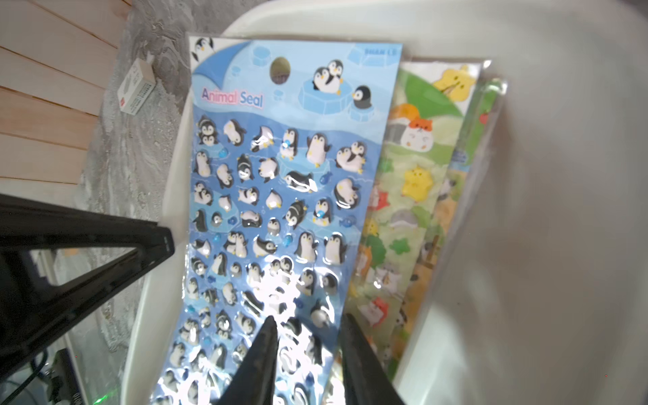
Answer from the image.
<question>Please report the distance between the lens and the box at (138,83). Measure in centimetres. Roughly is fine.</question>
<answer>Roughly 26 centimetres</answer>
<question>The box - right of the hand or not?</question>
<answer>No</answer>
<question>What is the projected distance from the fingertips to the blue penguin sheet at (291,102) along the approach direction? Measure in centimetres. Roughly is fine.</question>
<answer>Roughly 4 centimetres</answer>
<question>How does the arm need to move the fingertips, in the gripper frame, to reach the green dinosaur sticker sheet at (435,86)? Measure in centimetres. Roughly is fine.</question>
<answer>Right by 4 centimetres / up by 9 centimetres / forward by 2 centimetres</answer>
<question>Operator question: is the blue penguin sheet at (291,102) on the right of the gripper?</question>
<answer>No</answer>
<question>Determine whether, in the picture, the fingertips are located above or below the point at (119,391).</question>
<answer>Above</answer>
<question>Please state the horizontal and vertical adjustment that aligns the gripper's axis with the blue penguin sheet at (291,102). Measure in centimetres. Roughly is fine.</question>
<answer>Left by 1 centimetre / up by 8 centimetres</answer>
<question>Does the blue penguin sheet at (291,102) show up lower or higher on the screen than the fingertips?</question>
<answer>Higher</answer>
